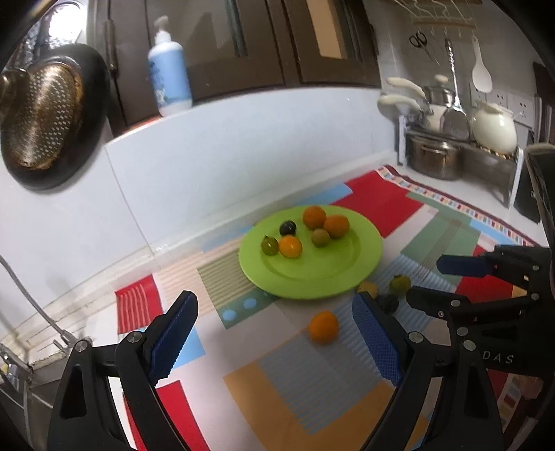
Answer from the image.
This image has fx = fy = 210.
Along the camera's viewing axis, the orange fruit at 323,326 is 0.194 meters out.
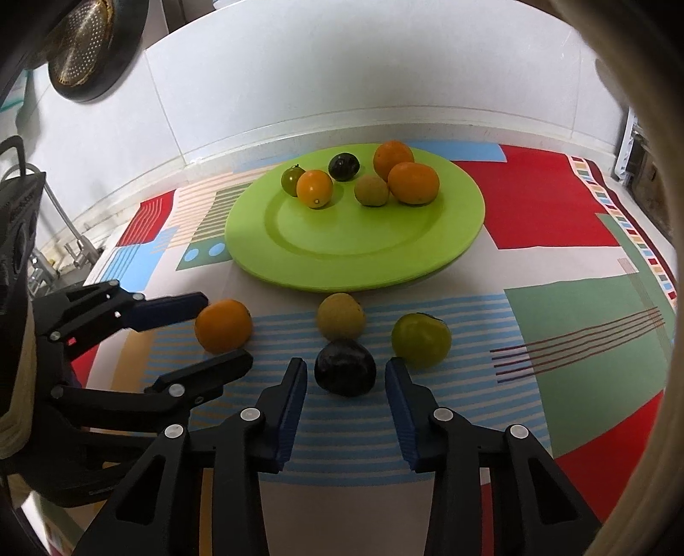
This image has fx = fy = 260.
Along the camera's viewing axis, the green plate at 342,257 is 0.172 meters out.
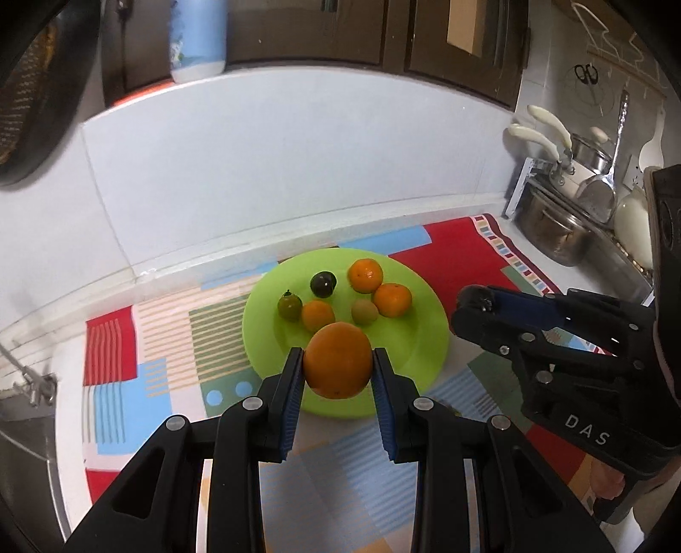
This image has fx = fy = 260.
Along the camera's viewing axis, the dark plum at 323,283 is 0.287 meters out.
